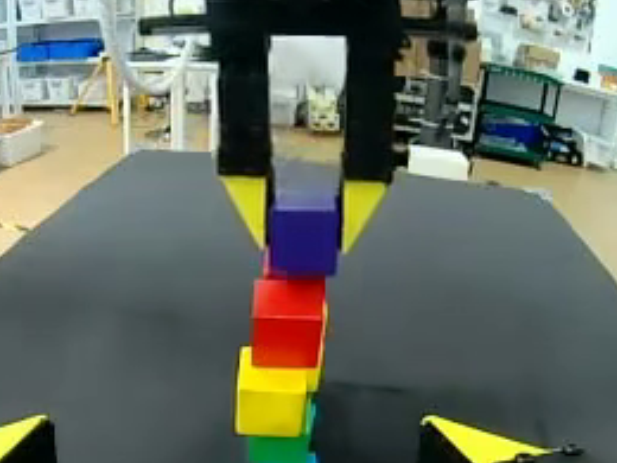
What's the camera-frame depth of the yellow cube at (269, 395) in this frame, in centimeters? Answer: Somewhere near 21.1 centimeters.
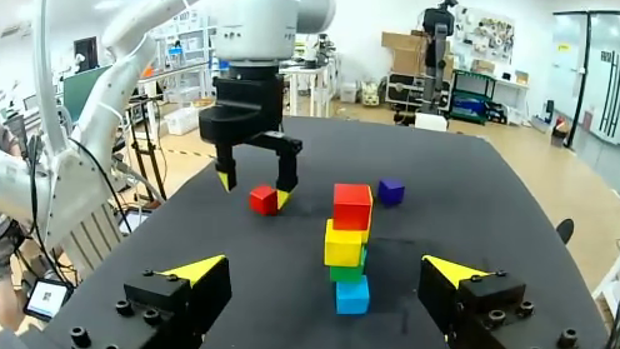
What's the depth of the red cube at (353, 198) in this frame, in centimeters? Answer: Somewhere near 21.7 centimeters.
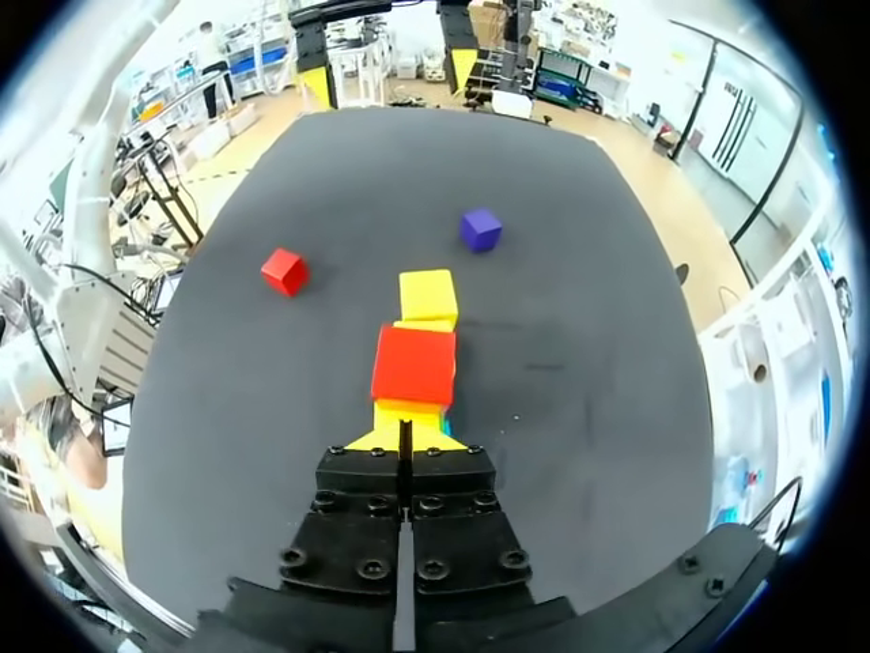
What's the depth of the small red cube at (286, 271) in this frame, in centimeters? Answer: Somewhere near 24.0 centimeters.
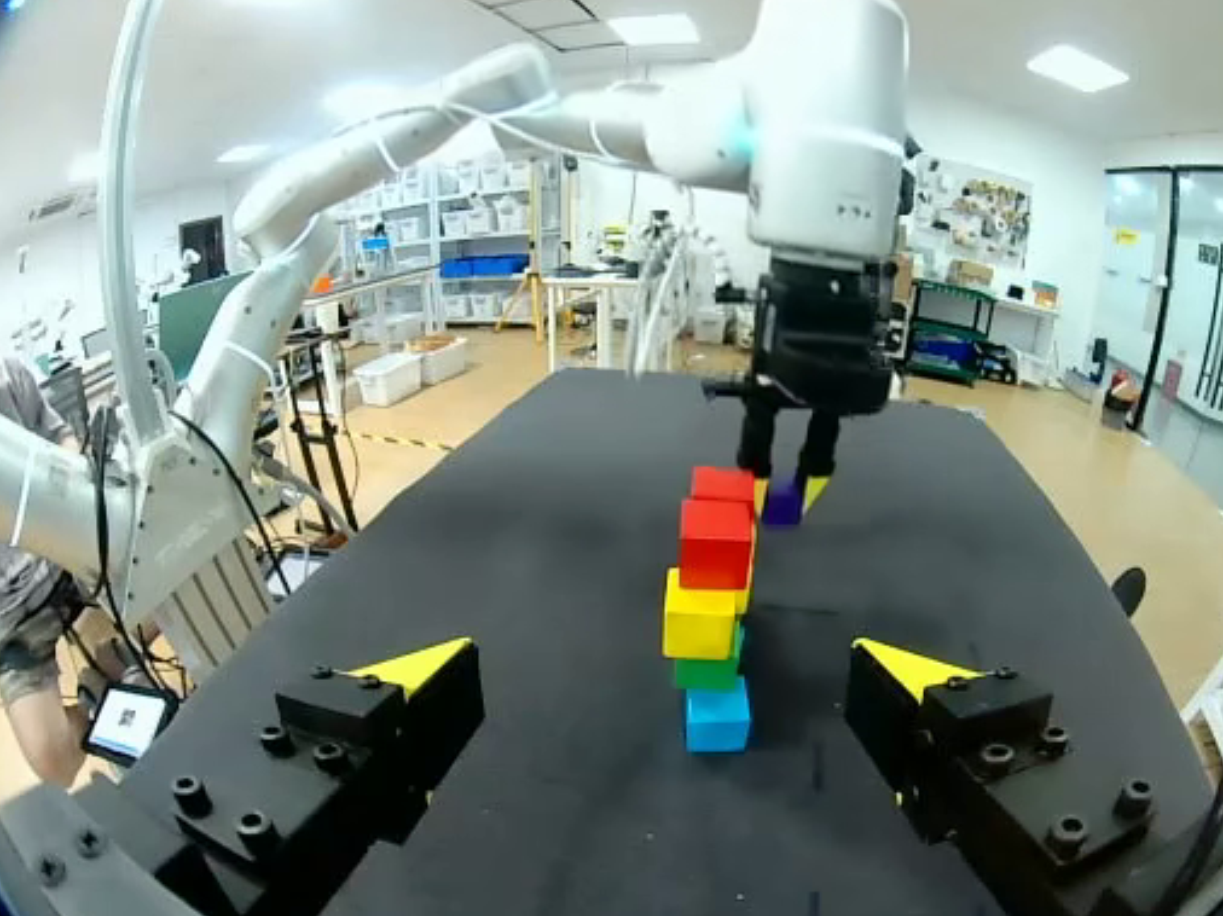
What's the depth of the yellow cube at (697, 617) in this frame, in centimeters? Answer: Somewhere near 21.1 centimeters.
